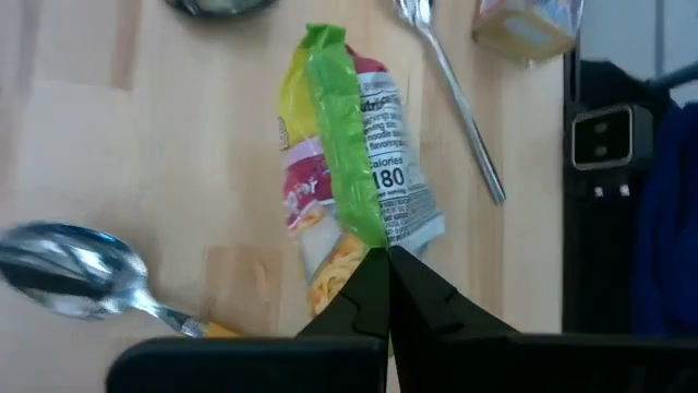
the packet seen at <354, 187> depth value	100 millimetres.
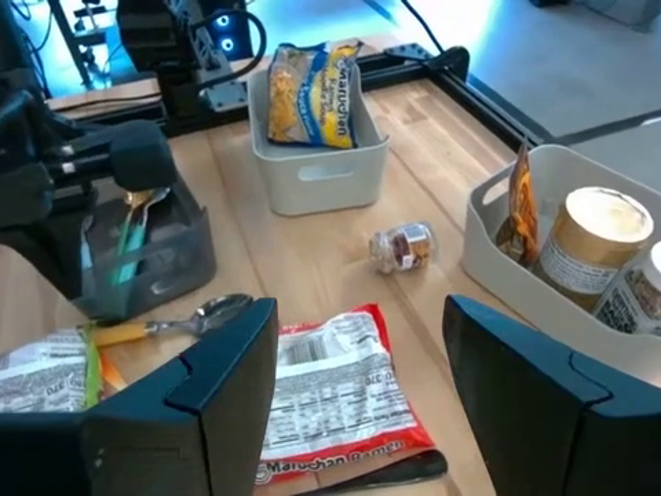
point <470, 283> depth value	421 millimetres.
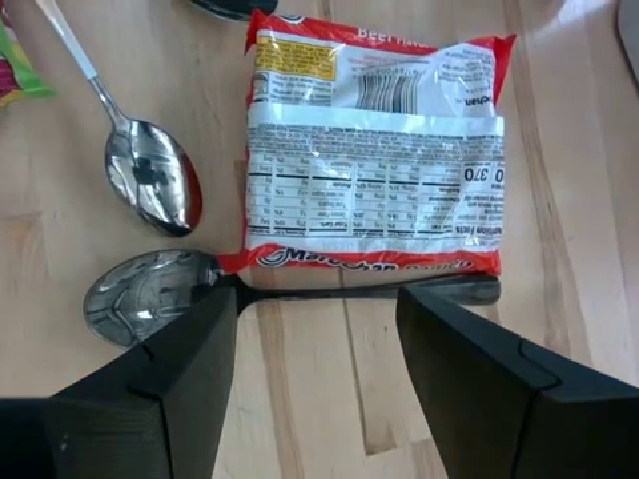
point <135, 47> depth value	192 millimetres.
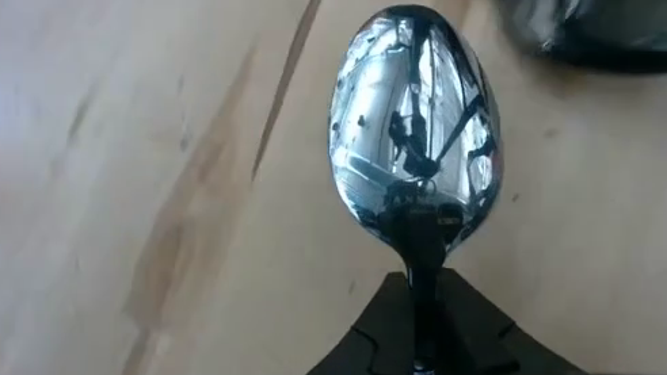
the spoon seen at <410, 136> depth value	98 millimetres.
